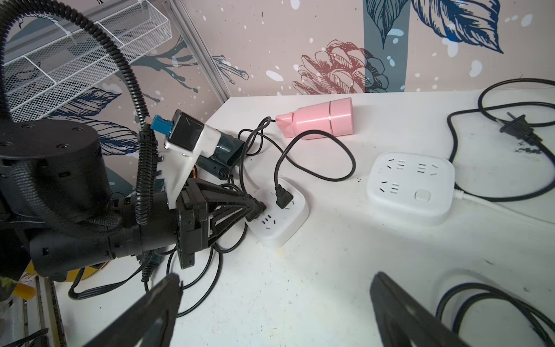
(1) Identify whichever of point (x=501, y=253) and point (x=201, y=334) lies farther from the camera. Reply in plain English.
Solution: Out of point (x=501, y=253) and point (x=201, y=334), the one further from the camera is point (x=201, y=334).
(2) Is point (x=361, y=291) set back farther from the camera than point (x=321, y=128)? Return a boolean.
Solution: False
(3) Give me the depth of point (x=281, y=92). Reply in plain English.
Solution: Seen from the camera, point (x=281, y=92) lies at a depth of 26 in.
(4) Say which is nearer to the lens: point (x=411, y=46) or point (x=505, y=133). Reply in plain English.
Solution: Between point (x=505, y=133) and point (x=411, y=46), the nearer to the camera turns out to be point (x=505, y=133).
